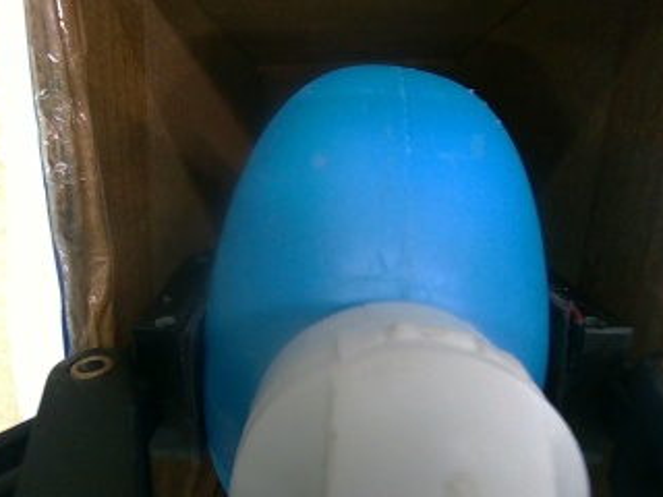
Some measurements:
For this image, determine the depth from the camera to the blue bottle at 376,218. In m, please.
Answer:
0.067 m
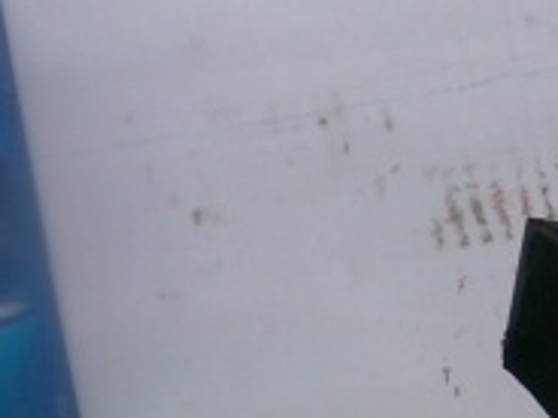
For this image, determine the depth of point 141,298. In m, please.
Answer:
0.317 m
